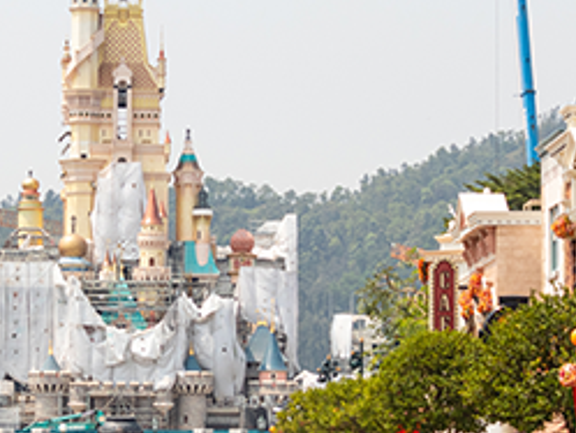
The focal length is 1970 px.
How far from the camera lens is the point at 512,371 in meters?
31.6

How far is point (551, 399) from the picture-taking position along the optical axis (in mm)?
30646

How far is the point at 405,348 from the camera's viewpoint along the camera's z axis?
1754 inches

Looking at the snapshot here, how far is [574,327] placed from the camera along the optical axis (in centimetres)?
3133

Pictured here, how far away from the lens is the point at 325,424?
197 feet

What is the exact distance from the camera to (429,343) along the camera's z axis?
43867 millimetres

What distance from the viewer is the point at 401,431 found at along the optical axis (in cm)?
4387

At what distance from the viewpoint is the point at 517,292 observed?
5304cm
